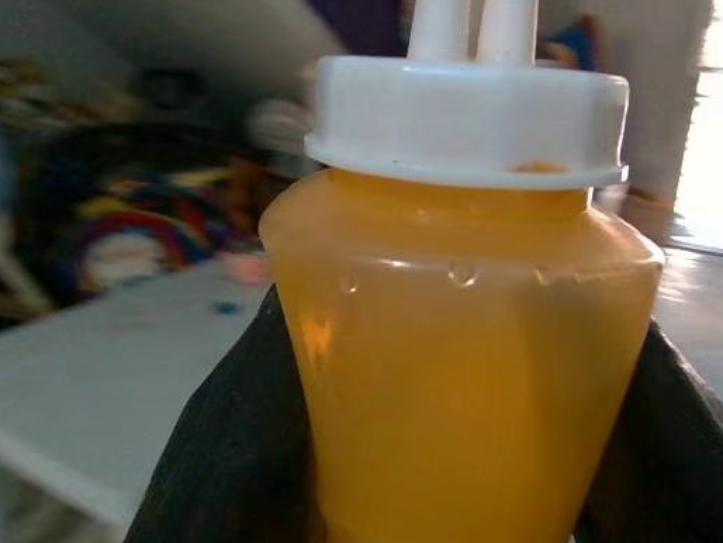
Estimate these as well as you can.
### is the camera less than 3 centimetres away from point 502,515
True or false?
false

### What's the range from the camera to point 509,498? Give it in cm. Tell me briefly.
Looks like 6.1 centimetres.

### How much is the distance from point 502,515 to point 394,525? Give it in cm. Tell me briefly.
approx 1.2 centimetres

